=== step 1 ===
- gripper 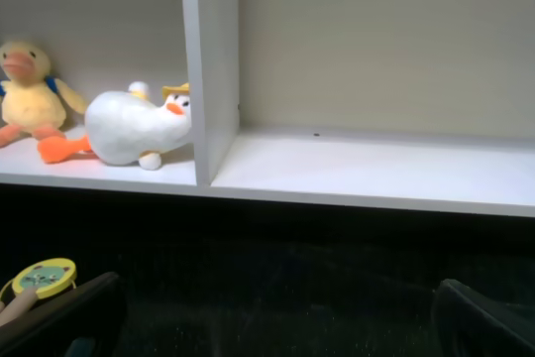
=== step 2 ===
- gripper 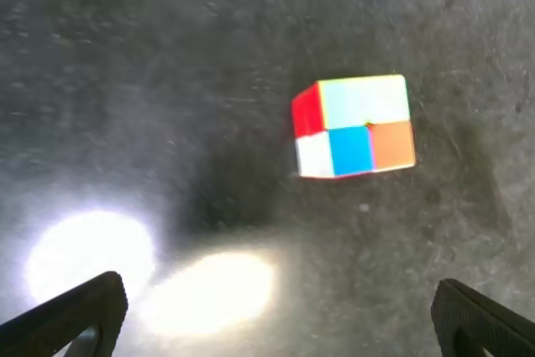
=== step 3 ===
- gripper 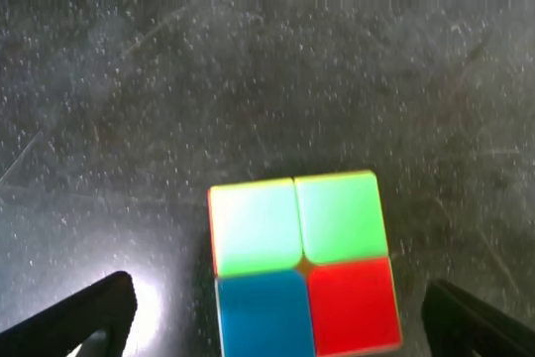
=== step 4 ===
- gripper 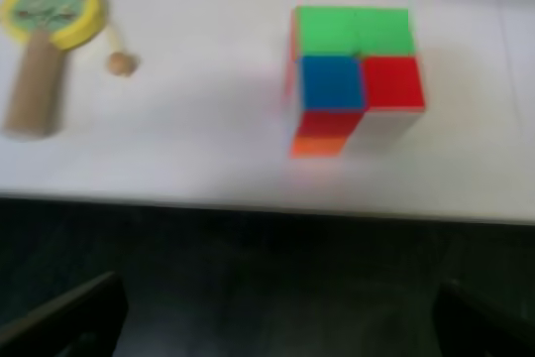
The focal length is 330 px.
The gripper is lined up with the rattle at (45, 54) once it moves 12.3 cm to the left and 5.3 cm up.
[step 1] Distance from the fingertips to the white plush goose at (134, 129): 26.5 cm.
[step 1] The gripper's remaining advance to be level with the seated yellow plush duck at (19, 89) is 30.5 cm.
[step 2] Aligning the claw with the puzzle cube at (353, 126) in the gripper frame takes 3.6 cm to the right and 2.0 cm up.
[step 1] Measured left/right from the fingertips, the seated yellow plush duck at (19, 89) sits 31.1 cm to the left.
